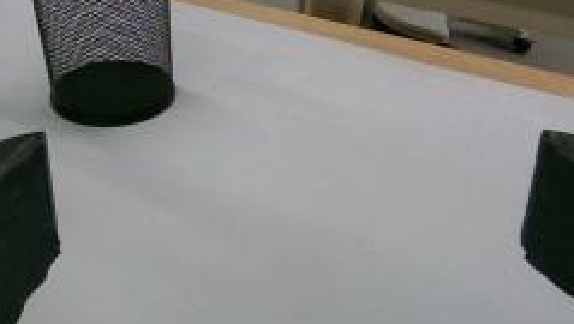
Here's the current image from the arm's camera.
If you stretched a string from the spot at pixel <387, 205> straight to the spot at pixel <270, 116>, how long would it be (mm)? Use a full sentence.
The segment joining the spot at pixel <387, 205> and the spot at pixel <270, 116> has a length of 103 millimeters.
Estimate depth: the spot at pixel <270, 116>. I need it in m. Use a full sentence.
Along the camera's viewing axis, the spot at pixel <270, 116> is 0.343 meters out.
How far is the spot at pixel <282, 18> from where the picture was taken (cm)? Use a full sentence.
The spot at pixel <282, 18> has a depth from the camera of 54.2 centimeters.
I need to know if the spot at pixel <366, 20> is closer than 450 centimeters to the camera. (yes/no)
yes
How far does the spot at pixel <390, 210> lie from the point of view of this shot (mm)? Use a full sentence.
From the lens, the spot at pixel <390, 210> is about 278 millimeters away.
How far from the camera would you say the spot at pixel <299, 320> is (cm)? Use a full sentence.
The distance between the lens and the spot at pixel <299, 320> is 21.6 centimeters.
